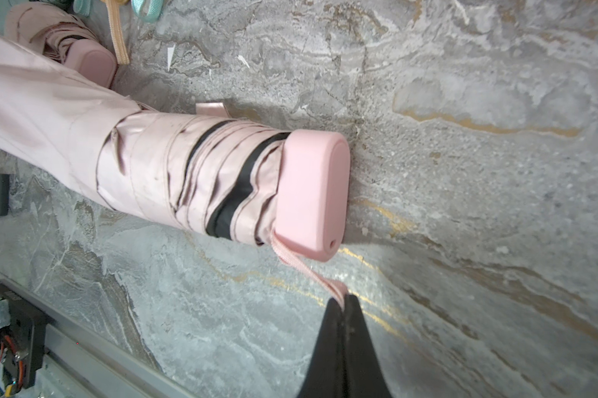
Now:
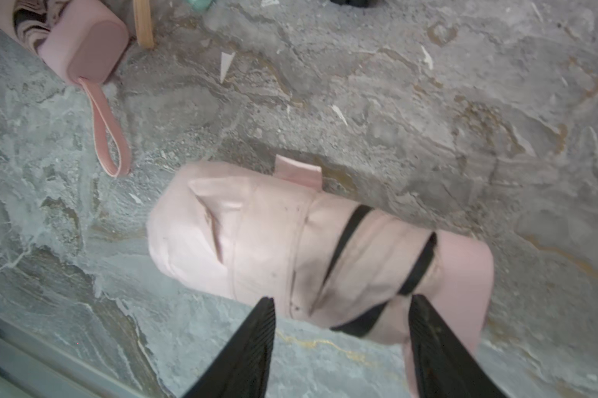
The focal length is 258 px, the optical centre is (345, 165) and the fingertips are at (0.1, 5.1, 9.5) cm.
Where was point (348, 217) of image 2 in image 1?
[214, 124]
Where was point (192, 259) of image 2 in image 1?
[109, 178]
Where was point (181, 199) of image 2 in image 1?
[106, 133]
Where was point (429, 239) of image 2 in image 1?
[279, 133]
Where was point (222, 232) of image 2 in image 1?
[124, 150]
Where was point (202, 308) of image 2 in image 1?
[166, 264]
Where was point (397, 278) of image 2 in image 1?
[237, 164]
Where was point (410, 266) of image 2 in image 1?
[249, 152]
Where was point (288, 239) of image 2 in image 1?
[164, 145]
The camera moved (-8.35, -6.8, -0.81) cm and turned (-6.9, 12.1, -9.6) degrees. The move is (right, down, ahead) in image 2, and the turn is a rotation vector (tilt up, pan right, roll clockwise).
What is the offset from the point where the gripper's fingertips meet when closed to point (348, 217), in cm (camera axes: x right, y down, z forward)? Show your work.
In image 1: (214, 124)
Lens distortion: small
Without the rotation = (214, 124) rotated by (6.9, -12.1, 9.6) degrees = (143, 52)
Parallax in x = 143 − 348 = -205 px
Pixels from centre = 143 − 345 = -202 px
Depth = (focal length × move right − pixels from centre × move ahead) / parallax = (258 × (-8.35) − (-202) × (-0.81)) / (-205) = (-2154.3 − 163.62) / (-205) = -2317.92 / (-205) = 11.3 cm
Right of the camera ≈ 0.1 cm
Down from the camera ≈ 2.1 cm
Offset = (right, down, depth) − fingertips = (0.1, 2.1, 11.3) − (0.1, 5.1, 9.5) = (0.0, -3.0, 1.8) cm
Between the fingers? no
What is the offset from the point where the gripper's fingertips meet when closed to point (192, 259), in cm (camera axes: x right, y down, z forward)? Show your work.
In image 1: (109, 178)
Lens distortion: small
Without the rotation = (109, 178) rotated by (6.9, -12.1, 9.6) degrees = (-17, 90)
Parallax in x = -17 − 192 = -209 px
Pixels from centre = -17 − 345 = -362 px
Depth = (focal length × move right − pixels from centre × move ahead) / parallax = (258 × (-8.35) − (-362) × (-0.81)) / (-209) = (-2154.3 − 293.22) / (-209) = -2447.52 / (-209) = 11.7 cm
Right of the camera ≈ -6.9 cm
Down from the camera ≈ 4.0 cm
Offset = (right, down, depth) − fingertips = (-6.9, 4.0, 11.7) − (0.1, 5.1, 9.5) = (-7.0, -1.1, 2.2) cm
Between the fingers? no
